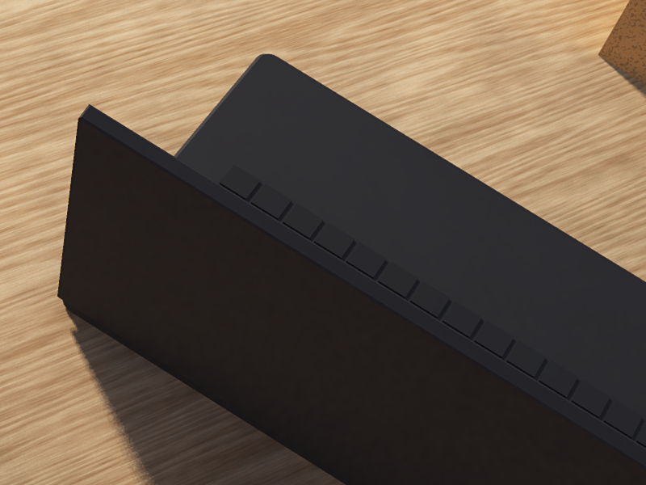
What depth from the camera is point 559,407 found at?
2.942ft

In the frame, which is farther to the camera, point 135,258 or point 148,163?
point 135,258

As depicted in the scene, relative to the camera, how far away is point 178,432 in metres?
1.075

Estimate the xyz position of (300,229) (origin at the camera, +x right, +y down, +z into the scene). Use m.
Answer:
(-0.011, -0.006, 1.161)

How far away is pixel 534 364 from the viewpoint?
1.153 meters

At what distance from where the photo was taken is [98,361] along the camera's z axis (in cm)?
108.6

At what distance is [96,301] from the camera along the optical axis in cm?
106.9

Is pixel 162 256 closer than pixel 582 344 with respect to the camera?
Yes

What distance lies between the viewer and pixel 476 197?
1215 millimetres

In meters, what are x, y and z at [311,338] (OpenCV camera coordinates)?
(-0.005, 0.040, 0.967)

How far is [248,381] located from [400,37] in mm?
314

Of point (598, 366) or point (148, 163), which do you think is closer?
point (148, 163)

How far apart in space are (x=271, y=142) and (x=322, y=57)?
0.292 feet

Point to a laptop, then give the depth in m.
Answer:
(338, 325), 0.940 m

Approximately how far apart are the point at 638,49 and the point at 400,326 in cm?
46.2

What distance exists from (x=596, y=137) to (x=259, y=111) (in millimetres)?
207

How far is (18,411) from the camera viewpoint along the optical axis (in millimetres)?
1055

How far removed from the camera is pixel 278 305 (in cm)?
95.7
